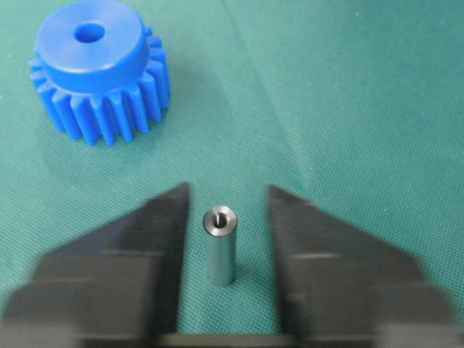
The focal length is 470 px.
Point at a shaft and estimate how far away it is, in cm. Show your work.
Pixel: (220, 246)
Opposite edges: (205, 245), (235, 245)
Size in pixels = 235 - 205 = 30 px
Actual size ≈ 1.1 cm
Distance from the camera = focal length * actual size / size in pixels = 470 * 1.1 / 30 = 17.2 cm
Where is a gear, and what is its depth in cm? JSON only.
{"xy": [98, 68], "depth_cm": 20.3}
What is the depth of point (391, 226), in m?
0.211
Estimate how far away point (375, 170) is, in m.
0.227
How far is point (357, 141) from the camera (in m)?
0.236
